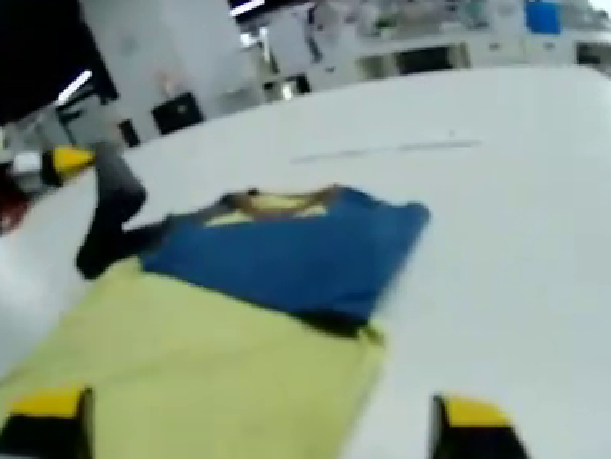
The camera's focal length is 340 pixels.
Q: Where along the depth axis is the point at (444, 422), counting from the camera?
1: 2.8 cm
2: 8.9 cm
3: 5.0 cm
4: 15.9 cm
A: 2: 8.9 cm
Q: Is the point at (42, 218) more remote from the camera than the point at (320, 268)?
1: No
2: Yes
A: 2: Yes
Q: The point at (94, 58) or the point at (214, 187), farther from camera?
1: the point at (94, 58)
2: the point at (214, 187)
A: 1: the point at (94, 58)
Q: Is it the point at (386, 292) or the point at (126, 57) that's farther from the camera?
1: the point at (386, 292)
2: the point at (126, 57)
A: 2: the point at (126, 57)
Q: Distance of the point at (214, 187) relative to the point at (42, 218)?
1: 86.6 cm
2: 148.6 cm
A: 1: 86.6 cm
